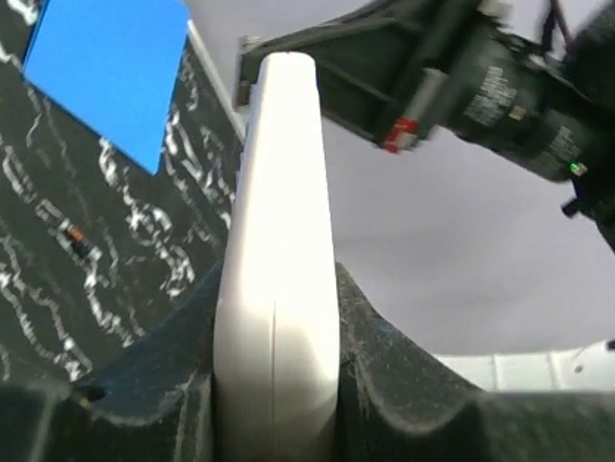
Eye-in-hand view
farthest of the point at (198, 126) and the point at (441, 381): The point at (198, 126).
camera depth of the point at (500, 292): 88.1 cm.
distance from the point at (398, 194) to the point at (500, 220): 13.4 cm.
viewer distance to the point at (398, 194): 84.4 cm.
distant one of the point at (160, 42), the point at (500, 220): The point at (500, 220).
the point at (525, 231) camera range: 82.5 cm.
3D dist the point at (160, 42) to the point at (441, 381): 63.0 cm.
